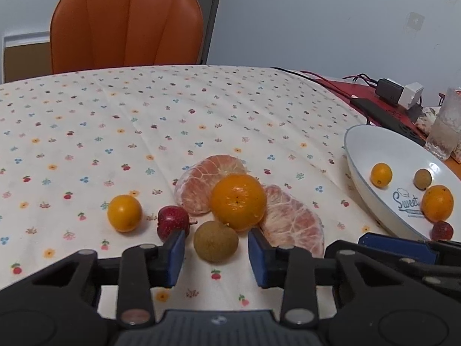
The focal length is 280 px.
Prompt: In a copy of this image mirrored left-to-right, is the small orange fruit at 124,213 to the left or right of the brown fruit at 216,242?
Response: Right

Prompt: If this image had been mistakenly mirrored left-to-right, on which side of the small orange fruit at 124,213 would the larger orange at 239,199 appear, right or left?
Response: Left

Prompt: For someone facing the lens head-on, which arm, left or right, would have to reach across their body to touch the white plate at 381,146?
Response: Right

